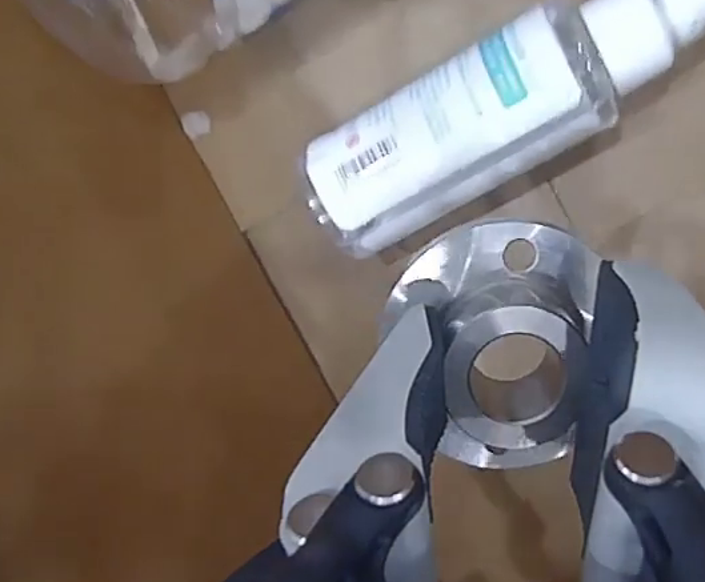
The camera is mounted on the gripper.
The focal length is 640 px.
Quick check: how far is the metal flange fitting located at (475, 279) from the small white-capped spray bottle located at (479, 108) in cm? Reply in plain English.

They're about 6.4 centimeters apart.

How distant is the spot at (67, 450) from the spot at (95, 39) in cm? Reply in plain English.

I get 11.9 centimeters.

How far apart, point to point, are the spot at (647, 501) and the spot at (601, 44) in cm? Reply in plain English.

About 13.1 centimeters, straight-line.

Give me the depth of the small white-capped spray bottle located at (479, 108). (Unit: cm) Reply in plain English.

Estimated at 17.3 centimeters.

Not the pixel distance, the real one: how far is the spot at (384, 229) from the spot at (612, 175) in cm? Reply in plain English.

Roughly 7.3 centimeters.

Give me the depth of the spot at (647, 501). (Unit: cm) Reply in plain English.

Looks like 7.3 centimeters.

